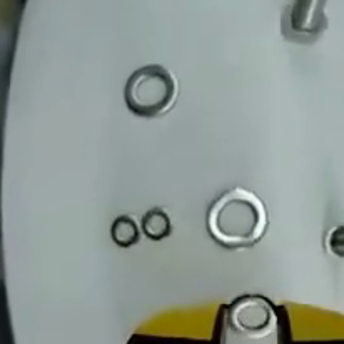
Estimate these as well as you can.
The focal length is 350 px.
Estimate the distance that separates the surface at (x=244, y=246) and the small washer at (x=253, y=316). Give it in cm. -> 8.1
Looking at this photo, what's the depth of the small washer at (x=253, y=316) in cm? -> 12.3
what is the distance from camera to the surface at (x=187, y=40) minus the distance to the surface at (x=319, y=183)
Give it in cm. -> 3.3
For this image, determine the depth of the surface at (x=214, y=236). Give it in cm. -> 20.6
How far is the surface at (x=187, y=40) from the surface at (x=112, y=142) in cm? -> 8.7
Depth check: which is nearer the camera, the surface at (x=112, y=142) or the surface at (x=266, y=286)? -> surface at (x=266, y=286)
is the surface at (x=244, y=246) behind the surface at (x=11, y=210) depth-wise
Reply YES or NO. -> NO
